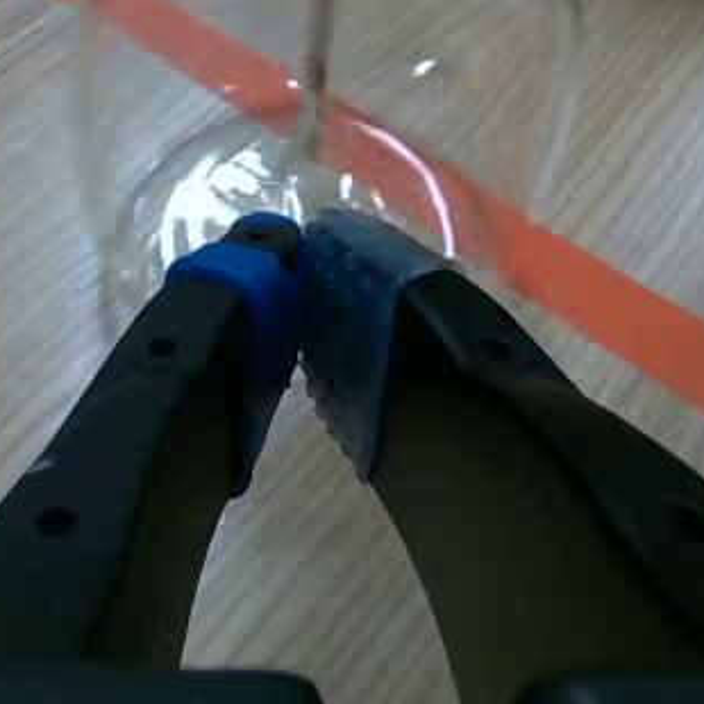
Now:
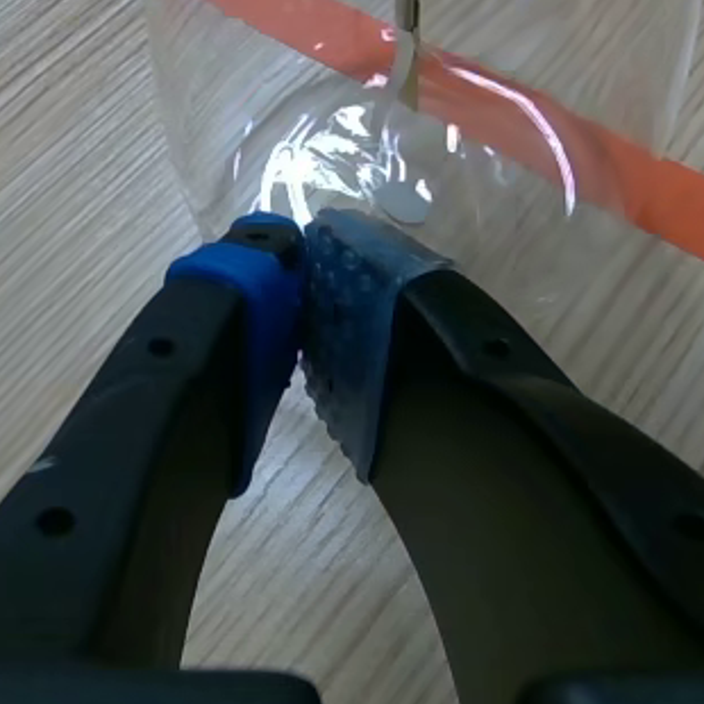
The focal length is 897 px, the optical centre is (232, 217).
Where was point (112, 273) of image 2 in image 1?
[10, 295]
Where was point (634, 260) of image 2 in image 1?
hidden
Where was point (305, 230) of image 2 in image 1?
on the gripper
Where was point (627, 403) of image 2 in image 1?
hidden
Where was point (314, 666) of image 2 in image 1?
hidden
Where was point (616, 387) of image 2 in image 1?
hidden
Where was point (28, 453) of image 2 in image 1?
out of view
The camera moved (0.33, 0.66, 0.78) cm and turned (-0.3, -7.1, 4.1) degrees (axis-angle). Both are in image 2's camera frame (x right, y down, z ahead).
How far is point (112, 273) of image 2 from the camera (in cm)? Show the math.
Same point in image 1: (10, 295)
Lens distortion: small
With the camera's turn undone = (10, 295) rotated by (0.3, 7.1, -4.1) degrees = (131, 300)
Shift in y = 300 - 273 = 27 px
Pixels from centre = 300 - 217 = 83 px
Depth = (focal length * move down - pixels from centre * move ahead) / shift = (897 * 0.66 - 83 * 0.78) / 27 = (592.02 - 64.74) / 27 = 527.28 / 27 = 19.5 cm
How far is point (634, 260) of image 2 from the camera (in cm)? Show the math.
Same point in image 1: hidden, so can't triangulate
Depth by eye ≈ 17.8 cm
